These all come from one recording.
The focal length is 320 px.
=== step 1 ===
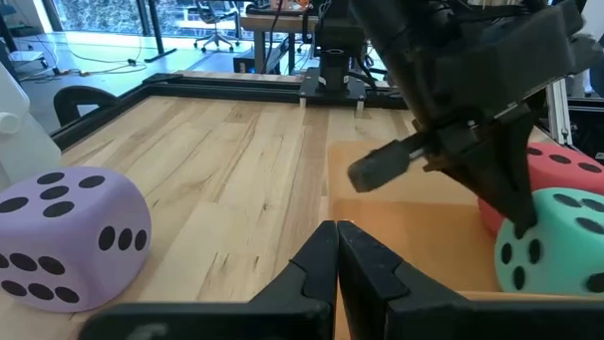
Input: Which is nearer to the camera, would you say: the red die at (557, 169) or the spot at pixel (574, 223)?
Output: The spot at pixel (574, 223)
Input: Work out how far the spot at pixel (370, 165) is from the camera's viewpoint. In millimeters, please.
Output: 198 mm
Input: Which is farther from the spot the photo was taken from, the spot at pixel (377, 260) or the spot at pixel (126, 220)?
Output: The spot at pixel (126, 220)
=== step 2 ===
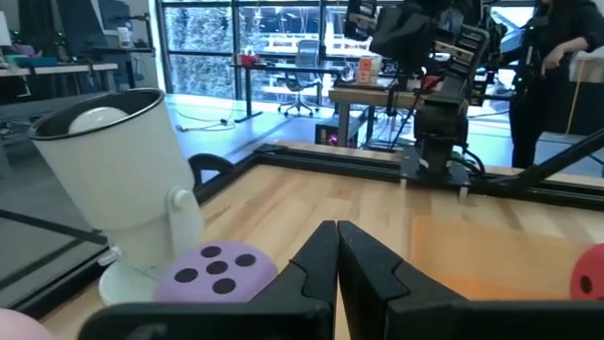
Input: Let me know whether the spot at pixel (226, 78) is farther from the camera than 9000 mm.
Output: No
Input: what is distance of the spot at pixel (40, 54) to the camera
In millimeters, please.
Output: 3092 mm
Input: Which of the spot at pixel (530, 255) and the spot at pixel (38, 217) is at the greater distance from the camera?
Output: The spot at pixel (38, 217)
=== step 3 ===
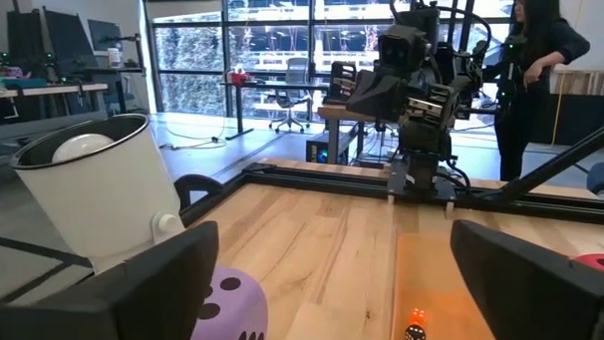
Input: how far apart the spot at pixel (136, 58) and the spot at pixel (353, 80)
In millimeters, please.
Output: 4538 mm
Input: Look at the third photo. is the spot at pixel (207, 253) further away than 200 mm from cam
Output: No
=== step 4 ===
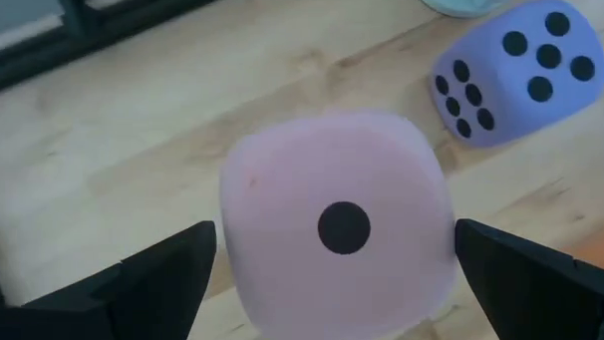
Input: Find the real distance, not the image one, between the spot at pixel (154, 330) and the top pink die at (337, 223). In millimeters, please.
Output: 58 mm
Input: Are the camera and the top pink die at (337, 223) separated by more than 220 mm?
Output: No
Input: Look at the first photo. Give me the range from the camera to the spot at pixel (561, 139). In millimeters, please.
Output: 496 mm
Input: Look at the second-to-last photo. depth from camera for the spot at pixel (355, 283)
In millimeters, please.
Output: 390 mm
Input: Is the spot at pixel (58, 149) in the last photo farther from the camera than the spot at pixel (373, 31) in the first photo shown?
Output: Yes
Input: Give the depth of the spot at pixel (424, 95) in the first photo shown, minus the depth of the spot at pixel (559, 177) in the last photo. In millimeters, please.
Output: -65 mm
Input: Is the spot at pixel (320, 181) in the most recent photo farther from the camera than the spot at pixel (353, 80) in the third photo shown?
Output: No
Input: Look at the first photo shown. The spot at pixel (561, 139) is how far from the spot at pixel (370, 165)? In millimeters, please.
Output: 477 mm
